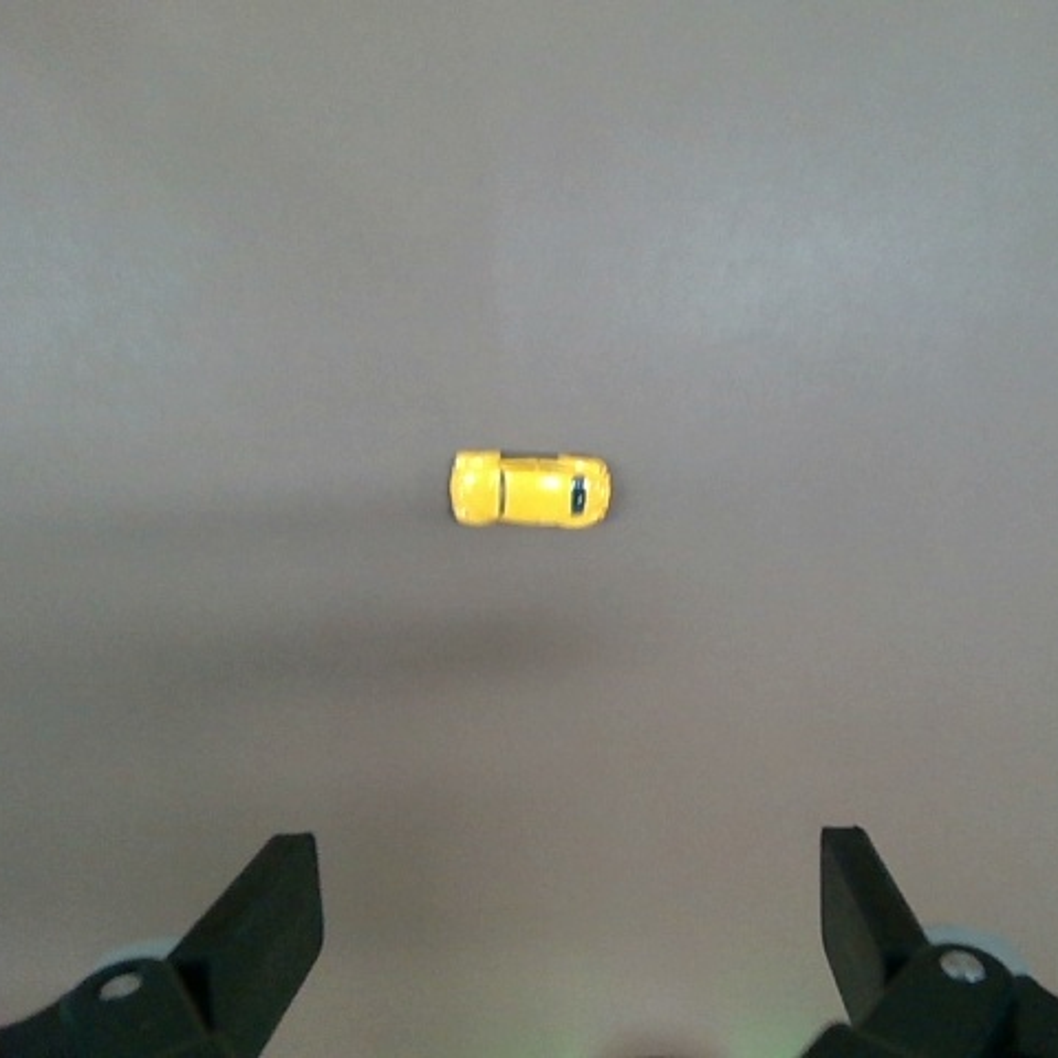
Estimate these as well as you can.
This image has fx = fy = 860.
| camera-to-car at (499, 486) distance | 54.5 cm |
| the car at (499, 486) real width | 4.4 cm |
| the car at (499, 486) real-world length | 10.3 cm |
